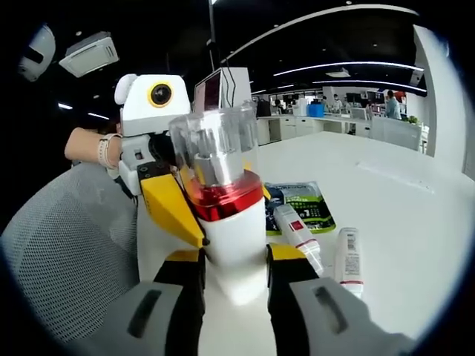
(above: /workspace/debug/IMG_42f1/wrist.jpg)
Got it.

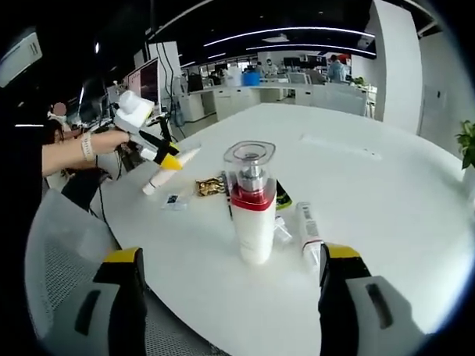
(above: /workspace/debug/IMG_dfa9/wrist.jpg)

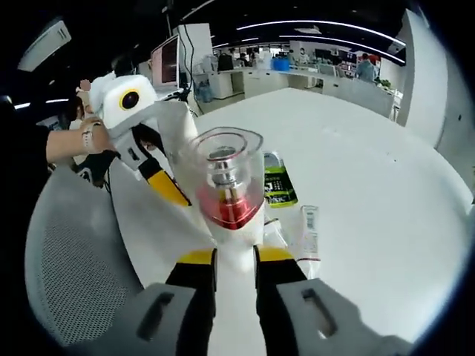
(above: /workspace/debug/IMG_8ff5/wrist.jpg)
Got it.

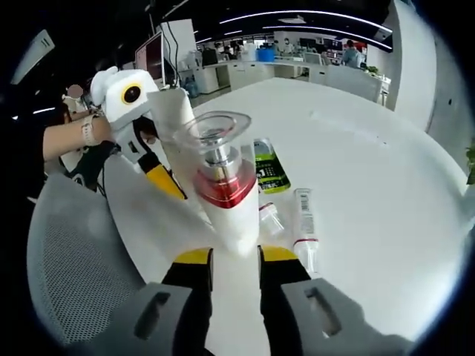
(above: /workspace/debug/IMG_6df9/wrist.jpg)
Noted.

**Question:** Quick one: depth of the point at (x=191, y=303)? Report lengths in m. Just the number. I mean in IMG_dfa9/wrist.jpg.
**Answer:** 0.16

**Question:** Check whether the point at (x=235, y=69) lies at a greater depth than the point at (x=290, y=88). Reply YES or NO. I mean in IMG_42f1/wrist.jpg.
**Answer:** NO.

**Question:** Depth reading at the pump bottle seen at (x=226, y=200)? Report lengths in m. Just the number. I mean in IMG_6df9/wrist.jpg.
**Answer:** 0.09

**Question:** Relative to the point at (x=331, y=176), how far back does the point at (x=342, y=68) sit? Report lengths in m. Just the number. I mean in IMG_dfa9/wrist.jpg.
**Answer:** 2.17

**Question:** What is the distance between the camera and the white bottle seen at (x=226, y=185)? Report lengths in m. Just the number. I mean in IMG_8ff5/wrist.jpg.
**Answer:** 0.08

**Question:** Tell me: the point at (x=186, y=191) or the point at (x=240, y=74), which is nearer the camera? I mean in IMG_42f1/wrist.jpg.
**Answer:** point at (x=186, y=191)

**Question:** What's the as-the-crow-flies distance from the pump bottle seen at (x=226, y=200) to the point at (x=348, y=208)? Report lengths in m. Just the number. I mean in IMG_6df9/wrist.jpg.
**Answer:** 0.22

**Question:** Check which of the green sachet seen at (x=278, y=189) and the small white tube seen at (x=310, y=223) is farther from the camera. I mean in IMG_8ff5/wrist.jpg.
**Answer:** green sachet

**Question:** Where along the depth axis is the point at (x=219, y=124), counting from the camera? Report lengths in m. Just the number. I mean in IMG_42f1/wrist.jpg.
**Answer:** 0.06

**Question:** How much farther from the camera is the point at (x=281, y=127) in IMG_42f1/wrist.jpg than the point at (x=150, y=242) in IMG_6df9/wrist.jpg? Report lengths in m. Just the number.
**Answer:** 2.74

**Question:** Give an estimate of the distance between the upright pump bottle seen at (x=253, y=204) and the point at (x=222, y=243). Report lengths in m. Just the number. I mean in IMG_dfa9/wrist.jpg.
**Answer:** 0.14

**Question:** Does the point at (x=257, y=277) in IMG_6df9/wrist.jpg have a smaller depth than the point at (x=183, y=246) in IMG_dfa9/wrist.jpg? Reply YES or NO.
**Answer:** YES.

